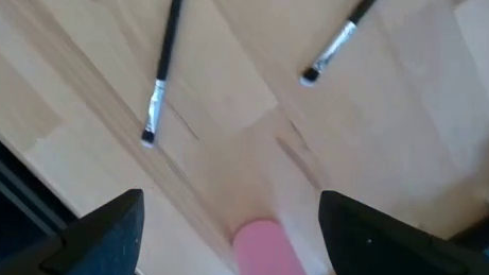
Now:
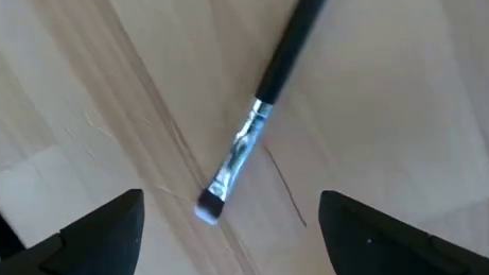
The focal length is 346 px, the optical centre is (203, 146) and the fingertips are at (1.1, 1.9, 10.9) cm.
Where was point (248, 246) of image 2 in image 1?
[173, 157]
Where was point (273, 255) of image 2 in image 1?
[187, 159]
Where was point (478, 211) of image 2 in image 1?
[273, 113]
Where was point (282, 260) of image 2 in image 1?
[194, 162]
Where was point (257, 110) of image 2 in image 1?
[158, 85]
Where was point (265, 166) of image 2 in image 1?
[168, 109]
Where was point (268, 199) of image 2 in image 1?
[175, 127]
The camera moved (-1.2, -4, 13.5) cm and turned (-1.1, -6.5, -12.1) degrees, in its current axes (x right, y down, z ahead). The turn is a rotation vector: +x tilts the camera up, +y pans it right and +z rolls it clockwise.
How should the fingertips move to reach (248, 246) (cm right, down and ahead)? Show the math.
Match in image 1: (173, 157)
Lens distortion: small
Without the rotation = (173, 157) rotated by (1.1, 6.5, 12.1) degrees = (211, 148)
Parallax in y = 148 - 246 = -98 px
Pixels from centre = 148 - 146 = 2 px
Depth = (focal length · move down - pixels from centre · move ahead) / parallax = (346 · (-4) - 2 · 13.5) / (-98) = (-1384 - 27) / (-98) = -1411 / (-98) = 14.4 cm
Right of the camera = (x - centre x) · depth / focal length = (248 - 203) · 14.4 / 346 = 1.9 cm
Down from the camera = (y - centre y) · depth / focal length = (246 - 146) · 14.4 / 346 = 4.2 cm
Offset = (right, down, depth) - fingertips = (1.9, 4.2, 14.4) - (1.1, 1.9, 10.9) = (0.8, 2.3, 3.5) cm
If I closed now, would that point be between the fingertips? no
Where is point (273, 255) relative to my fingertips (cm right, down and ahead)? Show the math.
Match in image 1: (187, 159)
Lens distortion: small
Without the rotation = (187, 159) rotated by (1.1, 6.5, 12.1) degrees = (224, 153)
Parallax in y = 153 - 255 = -102 px
Pixels from centre = 153 - 146 = 7 px
Depth = (focal length · move down - pixels from centre · move ahead) / parallax = (346 · (-4) - 7 · 13.5) / (-102) = (-1384 - 94.5) / (-102) = -1478.5 / (-102) = 14.5 cm
Right of the camera = (x - centre x) · depth / focal length = (273 - 203) · 14.5 / 346 = 2.9 cm
Down from the camera = (y - centre y) · depth / focal length = (255 - 146) · 14.5 / 346 = 4.6 cm
Offset = (right, down, depth) - fingertips = (2.9, 4.6, 14.5) - (1.1, 1.9, 10.9) = (1.8, 2.7, 3.6) cm
If I closed now, would that point be between the fingertips? no
